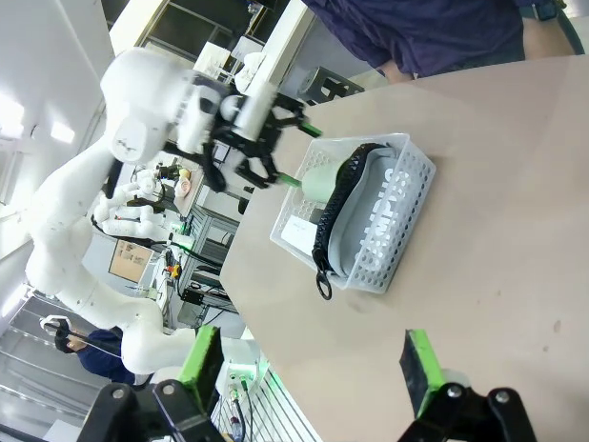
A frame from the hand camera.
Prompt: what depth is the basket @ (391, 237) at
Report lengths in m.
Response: 0.439 m

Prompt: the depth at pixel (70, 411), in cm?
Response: 308.3 cm

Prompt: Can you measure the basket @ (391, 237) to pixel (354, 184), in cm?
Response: 8.6 cm

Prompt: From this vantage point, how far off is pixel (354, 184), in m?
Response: 0.455 m

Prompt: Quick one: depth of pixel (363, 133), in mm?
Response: 653 mm

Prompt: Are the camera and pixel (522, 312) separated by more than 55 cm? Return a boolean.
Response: false

